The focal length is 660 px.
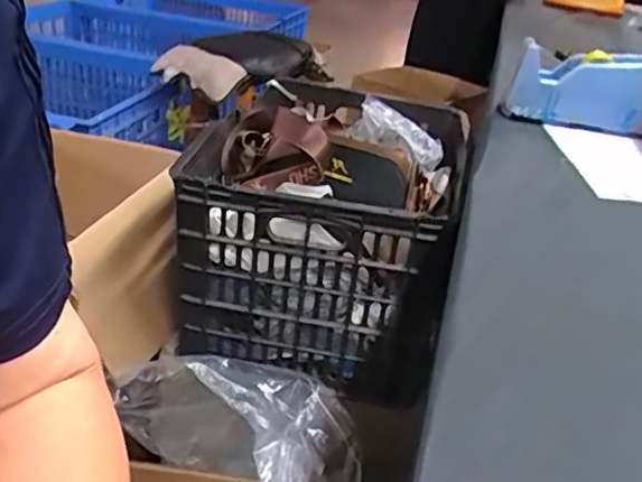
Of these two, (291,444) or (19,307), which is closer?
(19,307)

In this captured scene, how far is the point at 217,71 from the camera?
1.537m

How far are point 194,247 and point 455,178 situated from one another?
0.388 metres

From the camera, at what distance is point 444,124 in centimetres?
110.4

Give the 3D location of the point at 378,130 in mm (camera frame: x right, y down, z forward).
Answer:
(89, -172, 1034)

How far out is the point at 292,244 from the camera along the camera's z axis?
77.7cm

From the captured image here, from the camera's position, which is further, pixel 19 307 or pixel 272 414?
pixel 272 414

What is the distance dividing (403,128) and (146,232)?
1.381 feet

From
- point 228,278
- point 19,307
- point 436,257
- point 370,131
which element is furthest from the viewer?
point 370,131

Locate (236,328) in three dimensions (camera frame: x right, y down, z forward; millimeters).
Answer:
(-107, 112, 847)

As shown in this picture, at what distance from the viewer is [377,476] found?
2.803 ft

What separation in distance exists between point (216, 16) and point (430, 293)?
6.911ft

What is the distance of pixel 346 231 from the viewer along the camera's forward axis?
0.759 meters

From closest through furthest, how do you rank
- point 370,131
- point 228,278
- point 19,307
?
point 19,307 → point 228,278 → point 370,131

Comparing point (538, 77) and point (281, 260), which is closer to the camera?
point (281, 260)

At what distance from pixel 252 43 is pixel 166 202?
0.892 m

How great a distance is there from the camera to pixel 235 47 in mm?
1684

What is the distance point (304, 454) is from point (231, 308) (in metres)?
0.197

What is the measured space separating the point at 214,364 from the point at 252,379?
1.98 inches

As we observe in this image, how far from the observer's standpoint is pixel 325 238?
0.769 m

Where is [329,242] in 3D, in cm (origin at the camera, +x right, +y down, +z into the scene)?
(1.0, 0.2, 77.2)

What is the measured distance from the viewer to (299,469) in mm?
776

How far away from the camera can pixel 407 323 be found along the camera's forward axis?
0.796 meters
